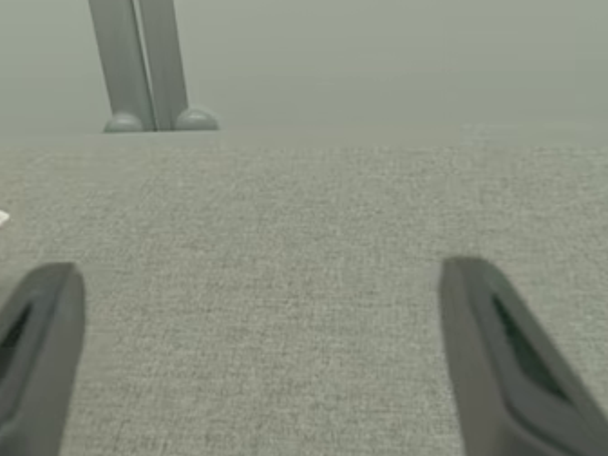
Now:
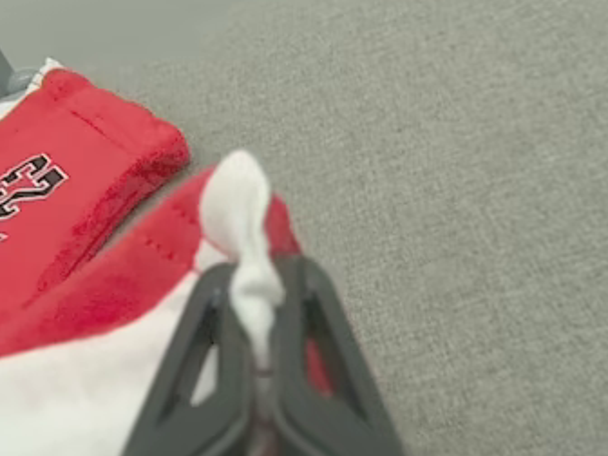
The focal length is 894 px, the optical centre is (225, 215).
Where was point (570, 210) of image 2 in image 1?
out of view
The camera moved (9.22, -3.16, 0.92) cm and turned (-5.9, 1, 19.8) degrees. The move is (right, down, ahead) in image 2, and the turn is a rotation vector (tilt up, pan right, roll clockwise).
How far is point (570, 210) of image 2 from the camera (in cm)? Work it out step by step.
Same point in image 1: out of view, so can't triangulate
Estimated depth: about 23.7 cm
